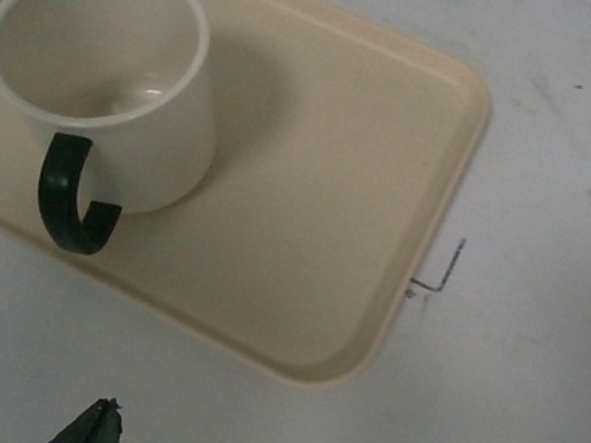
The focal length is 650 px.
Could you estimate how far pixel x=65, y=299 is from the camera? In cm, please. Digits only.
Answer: 31.6
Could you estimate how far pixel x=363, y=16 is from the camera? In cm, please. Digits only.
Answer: 40.5
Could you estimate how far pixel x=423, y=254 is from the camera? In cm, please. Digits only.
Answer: 34.2
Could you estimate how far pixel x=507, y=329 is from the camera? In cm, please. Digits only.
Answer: 32.6
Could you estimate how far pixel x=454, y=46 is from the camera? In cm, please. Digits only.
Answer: 41.6
